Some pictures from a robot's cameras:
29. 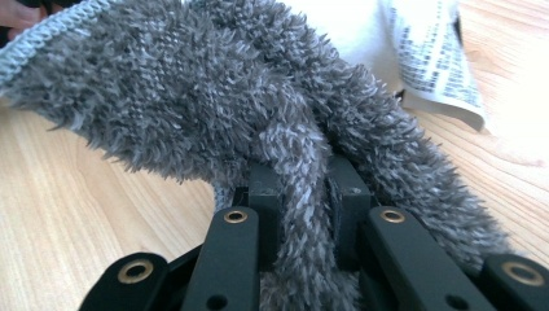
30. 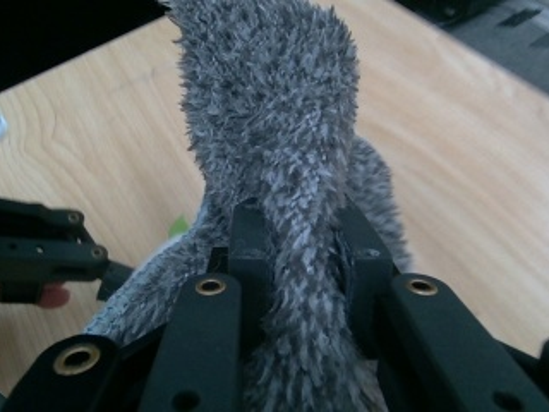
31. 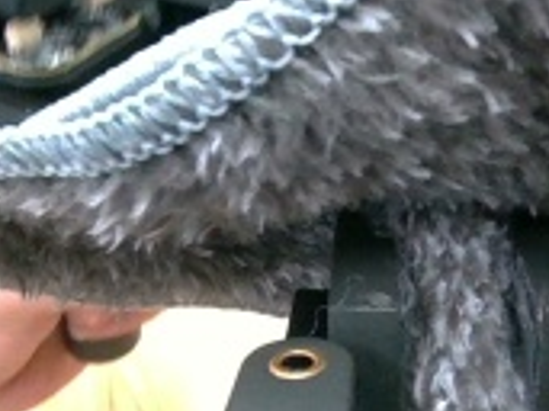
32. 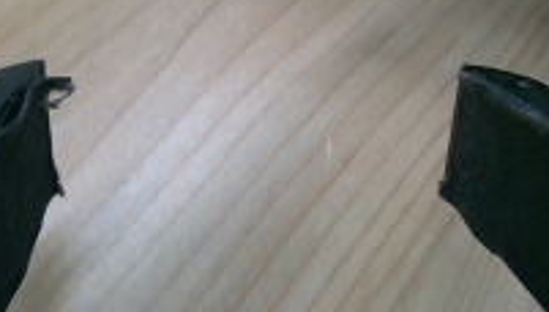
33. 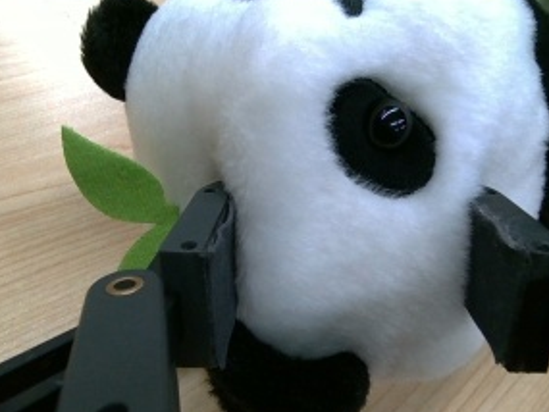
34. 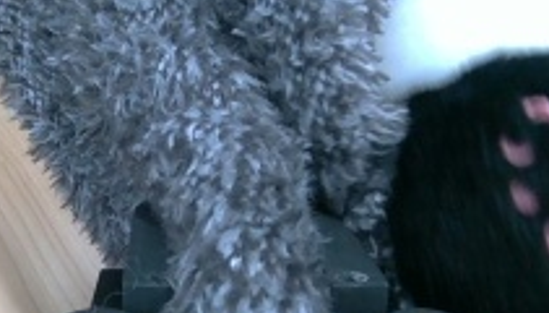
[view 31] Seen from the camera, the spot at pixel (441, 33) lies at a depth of 70 mm.
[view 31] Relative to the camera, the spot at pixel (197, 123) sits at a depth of 79 mm.
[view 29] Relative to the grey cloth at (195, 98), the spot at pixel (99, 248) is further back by 105 mm.
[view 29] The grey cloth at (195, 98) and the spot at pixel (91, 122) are 31 mm apart.
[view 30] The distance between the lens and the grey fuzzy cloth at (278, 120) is 96 mm.
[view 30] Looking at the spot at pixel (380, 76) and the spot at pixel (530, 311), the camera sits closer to the spot at pixel (530, 311).
